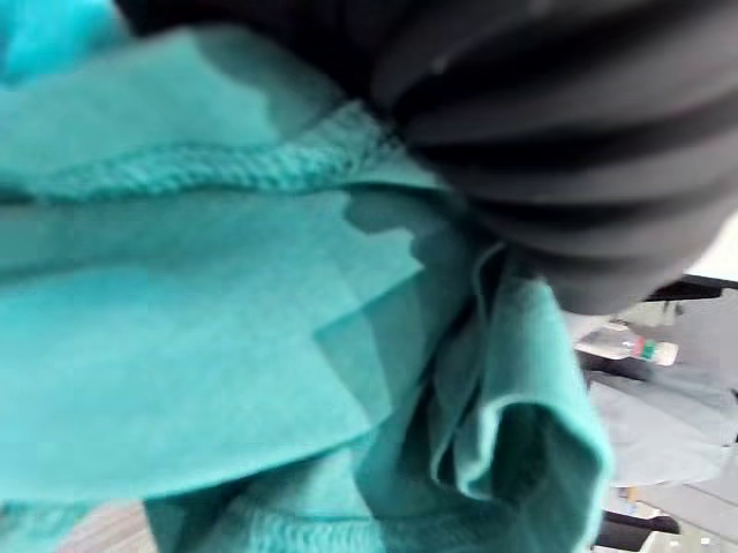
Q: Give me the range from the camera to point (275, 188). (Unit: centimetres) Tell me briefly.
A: Point (275, 188) sits 6.9 centimetres from the camera.
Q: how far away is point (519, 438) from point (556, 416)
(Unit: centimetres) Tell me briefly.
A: In the real scene, point (556, 416) and point (519, 438) are separated by 1.3 centimetres, point to point.
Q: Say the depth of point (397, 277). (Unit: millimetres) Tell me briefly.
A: Looking through the camera, point (397, 277) is about 77 millimetres away.
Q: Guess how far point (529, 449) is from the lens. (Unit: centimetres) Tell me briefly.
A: Point (529, 449) has a depth from the camera of 7.1 centimetres.
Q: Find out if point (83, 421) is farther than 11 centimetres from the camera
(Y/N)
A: N.
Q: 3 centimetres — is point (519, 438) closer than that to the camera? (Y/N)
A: N.
